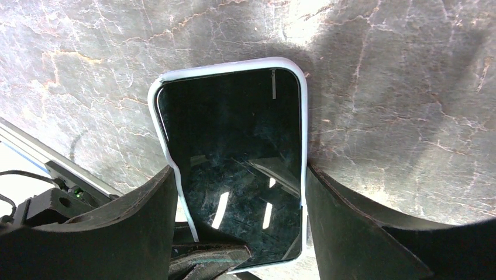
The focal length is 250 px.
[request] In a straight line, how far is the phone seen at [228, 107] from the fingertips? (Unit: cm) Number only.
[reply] 4.2
